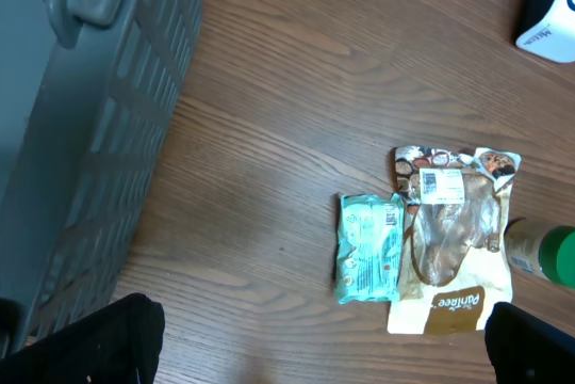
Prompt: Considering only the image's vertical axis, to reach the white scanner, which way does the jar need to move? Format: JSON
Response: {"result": "up"}

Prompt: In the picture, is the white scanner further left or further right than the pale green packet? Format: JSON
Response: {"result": "right"}

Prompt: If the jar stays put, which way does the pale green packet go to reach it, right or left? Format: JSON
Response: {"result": "right"}

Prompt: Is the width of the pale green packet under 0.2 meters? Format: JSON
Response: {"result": true}

